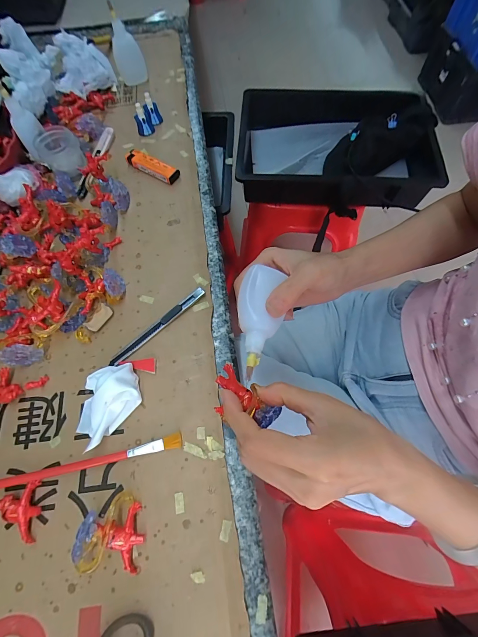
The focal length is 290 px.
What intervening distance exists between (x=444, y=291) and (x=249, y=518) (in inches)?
13.06

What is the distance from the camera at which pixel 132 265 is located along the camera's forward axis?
0.361m

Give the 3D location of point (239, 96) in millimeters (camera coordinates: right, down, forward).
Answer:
(6, -1522, 2008)

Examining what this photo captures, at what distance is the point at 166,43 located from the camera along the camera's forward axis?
1.854 ft

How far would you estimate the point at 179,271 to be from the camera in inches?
14.00

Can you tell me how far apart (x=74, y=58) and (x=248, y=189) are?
1.207 feet

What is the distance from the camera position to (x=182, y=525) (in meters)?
0.255

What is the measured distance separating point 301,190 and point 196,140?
11.34 inches

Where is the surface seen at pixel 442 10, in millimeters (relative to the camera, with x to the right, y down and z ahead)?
(1254, -1901, 1804)

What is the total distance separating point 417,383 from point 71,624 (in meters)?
0.381

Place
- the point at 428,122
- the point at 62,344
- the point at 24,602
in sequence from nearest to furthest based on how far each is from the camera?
the point at 24,602 → the point at 62,344 → the point at 428,122

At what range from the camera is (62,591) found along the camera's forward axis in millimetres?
241

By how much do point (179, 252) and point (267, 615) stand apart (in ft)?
1.185

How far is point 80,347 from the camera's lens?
323 mm

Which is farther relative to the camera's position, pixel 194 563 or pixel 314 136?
pixel 314 136

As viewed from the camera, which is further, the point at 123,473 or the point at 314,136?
the point at 314,136

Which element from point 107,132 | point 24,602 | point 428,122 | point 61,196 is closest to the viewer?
point 24,602

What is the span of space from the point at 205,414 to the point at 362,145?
0.660m

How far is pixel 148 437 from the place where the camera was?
28.4 centimetres

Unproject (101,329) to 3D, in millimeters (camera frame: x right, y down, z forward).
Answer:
(-154, 13, 328)

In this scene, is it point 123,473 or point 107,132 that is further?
point 107,132

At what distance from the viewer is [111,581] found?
0.793ft

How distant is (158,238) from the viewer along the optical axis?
14.75 inches
